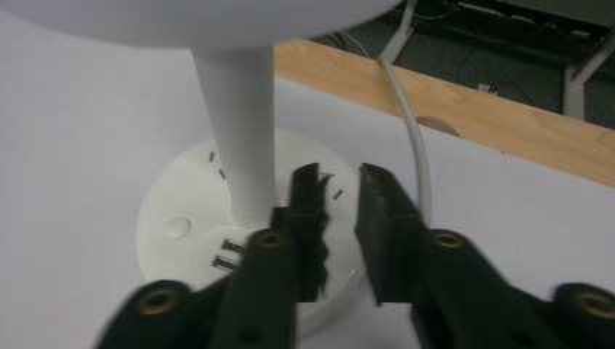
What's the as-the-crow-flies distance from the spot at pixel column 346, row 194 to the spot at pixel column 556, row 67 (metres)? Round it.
1.92
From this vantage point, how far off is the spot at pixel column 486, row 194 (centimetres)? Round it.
21
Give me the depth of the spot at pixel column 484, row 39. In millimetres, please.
1663
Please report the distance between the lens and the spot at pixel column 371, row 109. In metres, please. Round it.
0.25
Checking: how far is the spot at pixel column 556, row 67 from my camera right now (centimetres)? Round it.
155
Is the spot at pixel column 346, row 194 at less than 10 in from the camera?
yes
